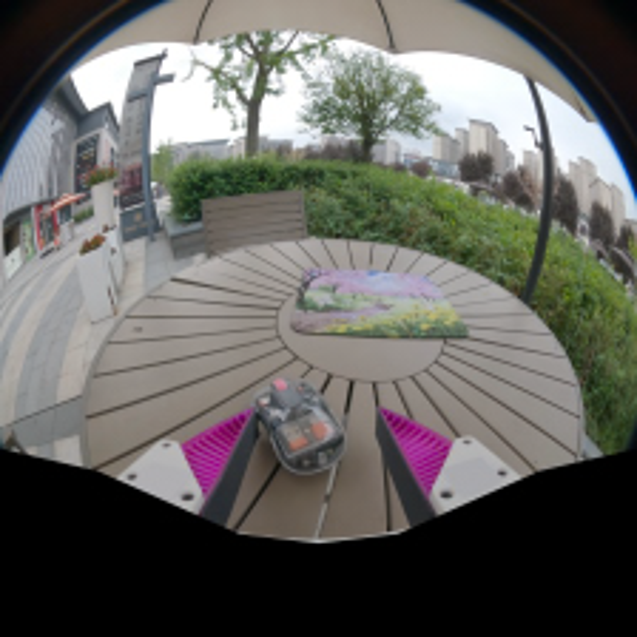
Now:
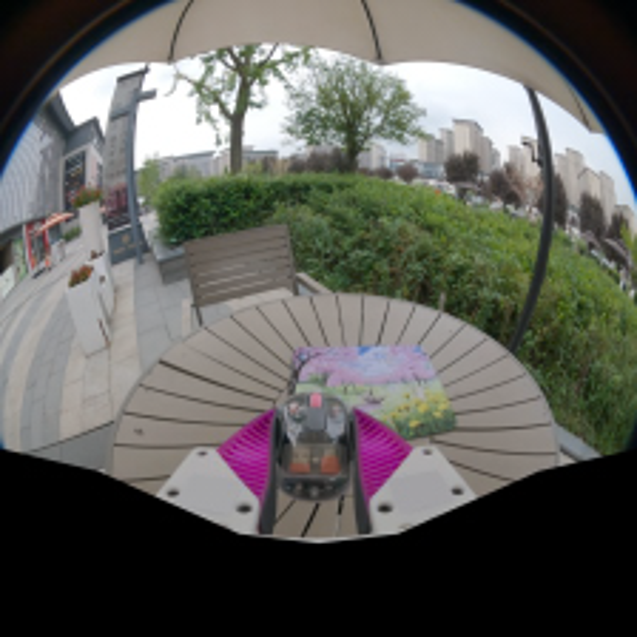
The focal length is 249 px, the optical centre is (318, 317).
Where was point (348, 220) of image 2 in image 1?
[360, 203]
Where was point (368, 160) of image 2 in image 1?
[382, 155]
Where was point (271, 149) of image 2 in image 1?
[286, 138]
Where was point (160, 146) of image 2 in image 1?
[174, 133]
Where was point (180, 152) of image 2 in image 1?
[194, 139]
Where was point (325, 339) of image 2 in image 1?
[336, 265]
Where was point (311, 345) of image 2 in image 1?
[321, 267]
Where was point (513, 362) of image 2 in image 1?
[521, 303]
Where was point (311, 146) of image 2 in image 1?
[326, 135]
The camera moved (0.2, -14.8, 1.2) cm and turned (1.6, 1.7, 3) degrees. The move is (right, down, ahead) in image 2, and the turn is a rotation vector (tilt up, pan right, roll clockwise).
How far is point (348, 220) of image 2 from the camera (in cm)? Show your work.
In image 1: (360, 203)
Lens distortion: too large to triangulate
Estimated depth ≈ 257.0 cm
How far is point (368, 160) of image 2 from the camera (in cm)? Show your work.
In image 1: (382, 155)
Lens distortion: too large to triangulate
Estimated depth ≈ 495.0 cm
